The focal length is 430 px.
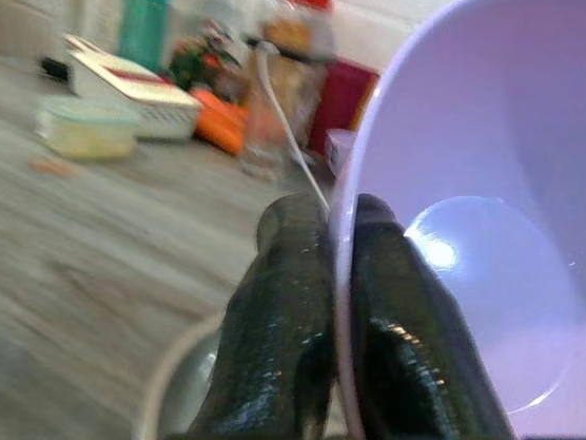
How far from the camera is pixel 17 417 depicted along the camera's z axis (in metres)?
0.184

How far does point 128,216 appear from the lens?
373 mm

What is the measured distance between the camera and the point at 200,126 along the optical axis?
60.1cm

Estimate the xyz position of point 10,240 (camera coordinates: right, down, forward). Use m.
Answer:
(-0.193, 0.014, 0.290)

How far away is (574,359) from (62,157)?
0.459m

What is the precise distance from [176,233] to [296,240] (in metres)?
0.320

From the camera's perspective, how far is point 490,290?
134 millimetres

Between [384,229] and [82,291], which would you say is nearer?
[384,229]

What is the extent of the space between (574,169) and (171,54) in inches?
27.83

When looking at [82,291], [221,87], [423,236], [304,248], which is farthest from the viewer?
[221,87]

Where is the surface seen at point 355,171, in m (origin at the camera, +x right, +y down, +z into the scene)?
(0.011, -0.009, 0.075)

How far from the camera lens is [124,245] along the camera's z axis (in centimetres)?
33.0

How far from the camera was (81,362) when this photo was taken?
0.220 meters

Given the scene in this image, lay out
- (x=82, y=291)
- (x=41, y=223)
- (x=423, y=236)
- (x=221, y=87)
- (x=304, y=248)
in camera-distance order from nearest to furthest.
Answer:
(x=304, y=248)
(x=423, y=236)
(x=82, y=291)
(x=41, y=223)
(x=221, y=87)

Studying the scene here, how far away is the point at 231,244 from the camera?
38.7cm

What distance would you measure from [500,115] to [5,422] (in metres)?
0.223

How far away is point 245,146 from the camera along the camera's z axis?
546 millimetres

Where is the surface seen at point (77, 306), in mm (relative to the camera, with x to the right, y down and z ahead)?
(-128, 51, 254)

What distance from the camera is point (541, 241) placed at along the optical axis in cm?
14.1

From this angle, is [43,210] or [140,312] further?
[43,210]

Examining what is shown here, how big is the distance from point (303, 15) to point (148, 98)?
0.278 m

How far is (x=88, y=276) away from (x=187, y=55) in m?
0.528

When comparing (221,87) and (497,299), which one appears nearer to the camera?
(497,299)
